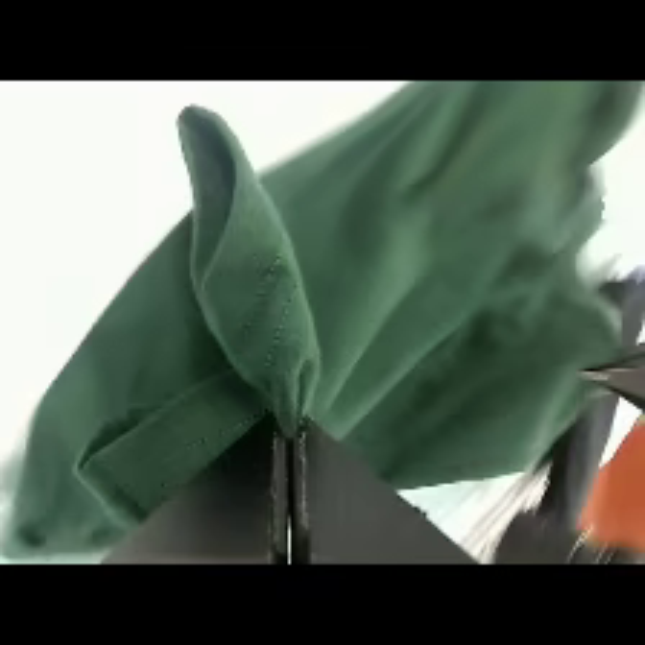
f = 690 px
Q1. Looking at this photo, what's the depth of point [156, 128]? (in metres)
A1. 0.251 metres

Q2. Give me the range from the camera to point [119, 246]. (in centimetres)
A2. 25.4 centimetres

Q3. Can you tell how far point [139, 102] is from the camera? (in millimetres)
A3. 243 millimetres

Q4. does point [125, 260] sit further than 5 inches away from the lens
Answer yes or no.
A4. yes

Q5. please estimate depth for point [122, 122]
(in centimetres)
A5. 24.1 centimetres

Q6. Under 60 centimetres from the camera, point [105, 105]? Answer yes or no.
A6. yes

